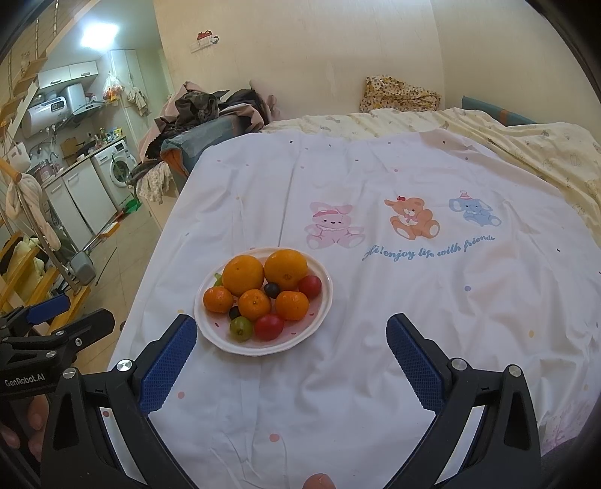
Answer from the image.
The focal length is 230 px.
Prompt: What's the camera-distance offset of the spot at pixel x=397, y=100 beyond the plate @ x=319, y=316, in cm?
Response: The depth gap between the plate @ x=319, y=316 and the farther spot at pixel x=397, y=100 is 97.9 cm.

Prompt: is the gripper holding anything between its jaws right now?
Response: no, its jaws are open and empty.

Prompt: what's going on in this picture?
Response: a two-fingered gripper is held over a white sheet with cartoon animals on it, where a plate of fruit sits, with a small kitchen area off to the left.

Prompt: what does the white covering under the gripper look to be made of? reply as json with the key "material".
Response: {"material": "fabric"}

